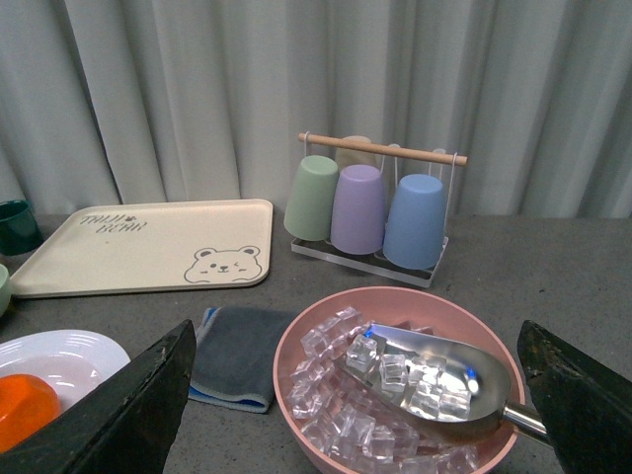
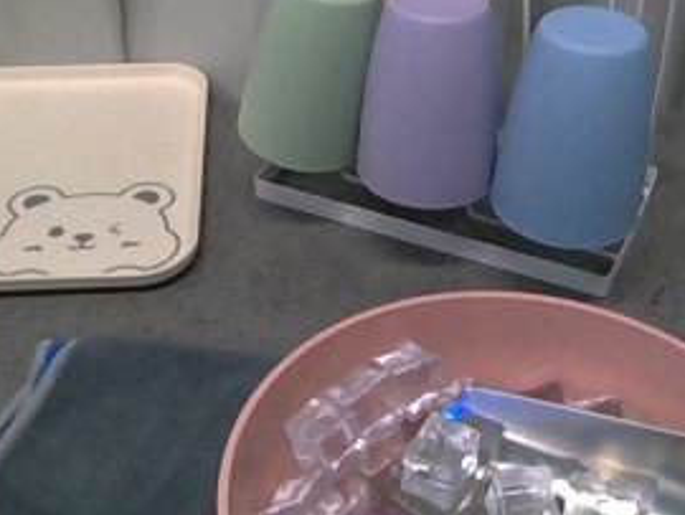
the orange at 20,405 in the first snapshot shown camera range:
339 mm
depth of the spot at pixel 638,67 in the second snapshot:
480 mm
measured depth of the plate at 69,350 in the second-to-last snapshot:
436 mm
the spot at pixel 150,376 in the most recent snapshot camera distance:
494 mm
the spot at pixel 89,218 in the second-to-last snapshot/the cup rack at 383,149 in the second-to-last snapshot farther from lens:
the spot at pixel 89,218 in the second-to-last snapshot
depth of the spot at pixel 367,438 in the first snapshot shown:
302 mm
